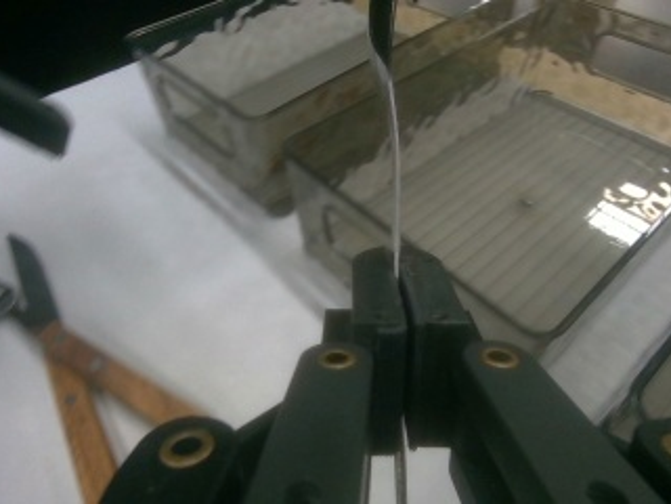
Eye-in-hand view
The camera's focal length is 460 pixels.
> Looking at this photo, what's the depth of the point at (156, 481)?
It's about 50 mm away.
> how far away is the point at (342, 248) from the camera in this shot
The depth is 236 mm.
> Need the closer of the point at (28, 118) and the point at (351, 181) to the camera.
The point at (28, 118) is closer to the camera.
